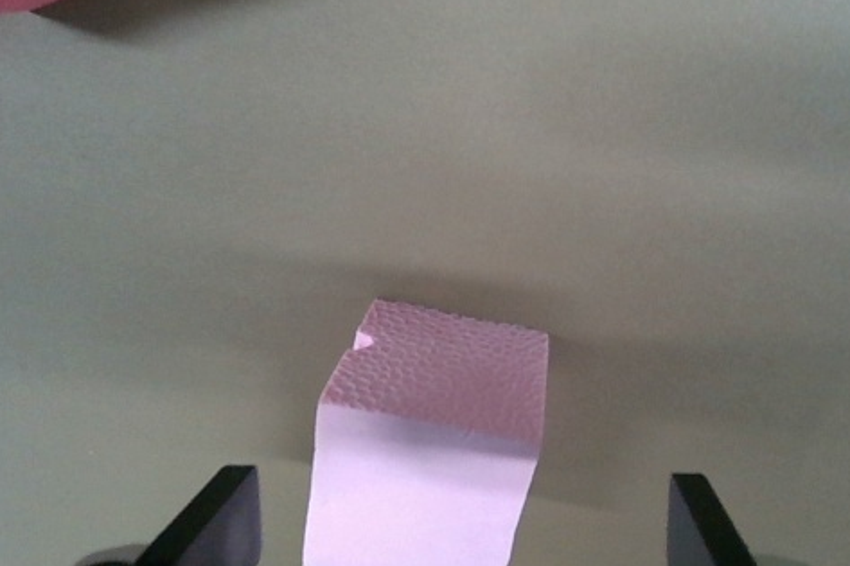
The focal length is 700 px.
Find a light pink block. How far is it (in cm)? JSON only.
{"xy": [428, 417], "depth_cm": 18.2}
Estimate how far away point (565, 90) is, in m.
0.202
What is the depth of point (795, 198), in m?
0.209
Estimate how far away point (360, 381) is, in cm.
19.1
